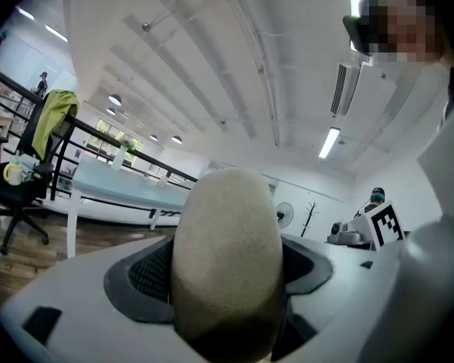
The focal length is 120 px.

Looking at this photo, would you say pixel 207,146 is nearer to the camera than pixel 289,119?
no
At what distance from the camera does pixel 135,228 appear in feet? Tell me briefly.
The distance from the camera to pixel 135,228 is 4.3 ft.
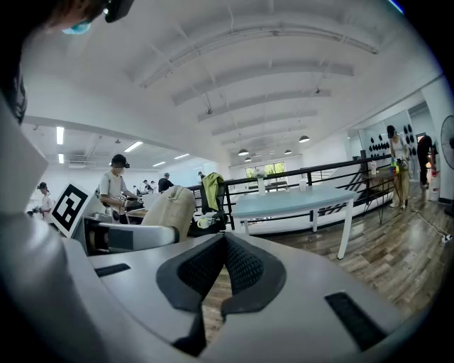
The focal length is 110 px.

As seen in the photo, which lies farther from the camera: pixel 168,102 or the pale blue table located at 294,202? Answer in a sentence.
Out of pixel 168,102 and the pale blue table located at 294,202, the one further from the camera is pixel 168,102.
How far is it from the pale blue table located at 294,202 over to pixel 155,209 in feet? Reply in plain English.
Straight-line distance, the pale blue table located at 294,202 to pixel 155,209: 3.3 ft.
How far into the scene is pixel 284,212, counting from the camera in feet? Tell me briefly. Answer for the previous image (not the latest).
Pixel 284,212 appears at a camera distance of 10.5 ft.
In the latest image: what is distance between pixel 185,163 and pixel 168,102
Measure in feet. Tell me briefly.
The estimated distance from pixel 168,102 to pixel 185,163 is 11.3 ft.
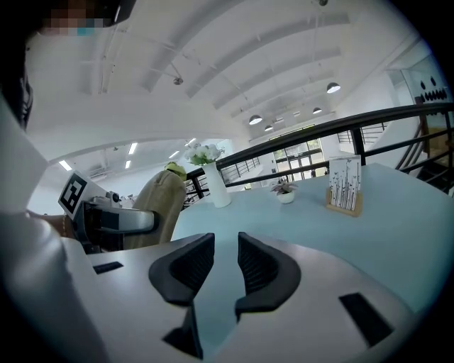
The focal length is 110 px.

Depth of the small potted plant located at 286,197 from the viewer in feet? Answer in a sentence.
The estimated depth of the small potted plant located at 286,197 from the camera is 1.2 ft.
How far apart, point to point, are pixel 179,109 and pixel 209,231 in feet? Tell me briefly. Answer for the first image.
The distance of pixel 179,109 from pixel 209,231 is about 18.3 ft.
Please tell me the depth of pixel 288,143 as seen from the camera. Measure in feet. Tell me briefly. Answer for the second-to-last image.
Pixel 288,143 lies at roughly 20.9 ft from the camera.
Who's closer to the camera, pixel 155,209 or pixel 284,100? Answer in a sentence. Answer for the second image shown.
Between pixel 284,100 and pixel 155,209, the nearer to the camera turns out to be pixel 155,209.
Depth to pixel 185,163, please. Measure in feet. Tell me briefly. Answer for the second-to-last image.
Pixel 185,163 is at a depth of 18.4 ft.
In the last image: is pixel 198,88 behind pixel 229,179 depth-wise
no
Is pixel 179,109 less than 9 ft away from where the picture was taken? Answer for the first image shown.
no
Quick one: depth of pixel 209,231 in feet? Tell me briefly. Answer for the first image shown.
The camera is separated from pixel 209,231 by 0.3 ft.
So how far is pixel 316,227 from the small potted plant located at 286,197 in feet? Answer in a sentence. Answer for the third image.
The distance separating pixel 316,227 and the small potted plant located at 286,197 is roughly 0.5 ft.
